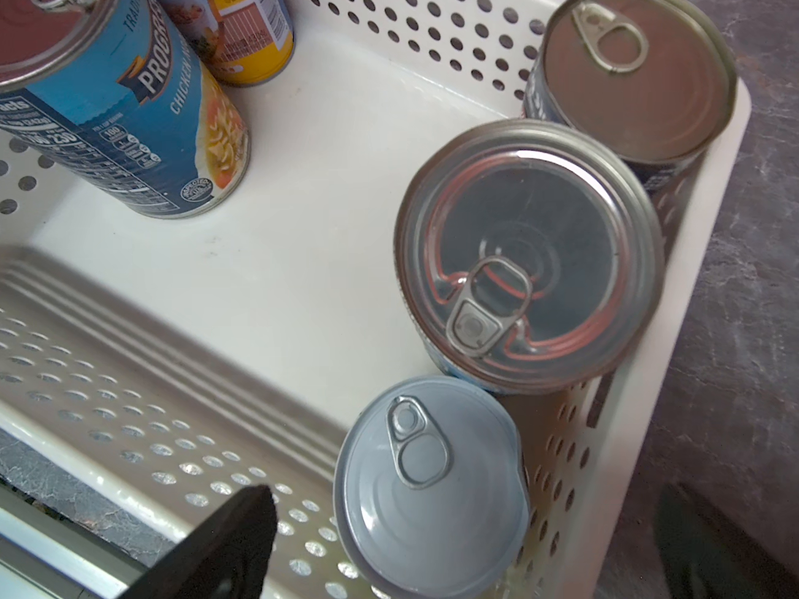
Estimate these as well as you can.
(1) How far is the silver-topped can near (529, 235) from where the fingertips are (m)? Number only.
Solution: 0.079
(2) How far does the hand have to reach forward to get level with the brown-topped can near (631, 77) (m)? Number only.
Solution: 0.107
(3) You're looking through the wrist camera. How would you move to aim straight at the brown-topped can near (631, 77) (m)?
Solution: 0.063 to the right; 0.081 up
